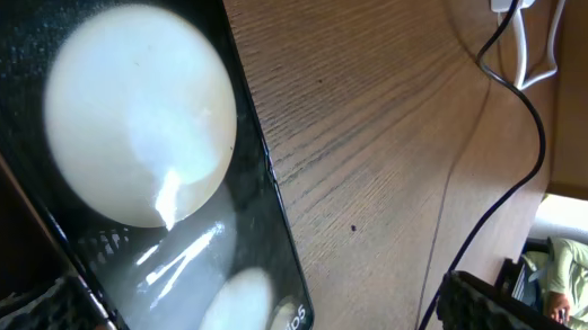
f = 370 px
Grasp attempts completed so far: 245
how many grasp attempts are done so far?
245 grasp attempts have been completed so far.
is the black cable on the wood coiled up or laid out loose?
It's laid out loose in a curve, not coiled.
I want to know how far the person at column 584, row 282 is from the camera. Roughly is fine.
170 centimetres
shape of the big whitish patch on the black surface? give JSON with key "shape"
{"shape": "oval"}
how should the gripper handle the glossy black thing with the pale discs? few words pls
Hold by the edges, keep it level
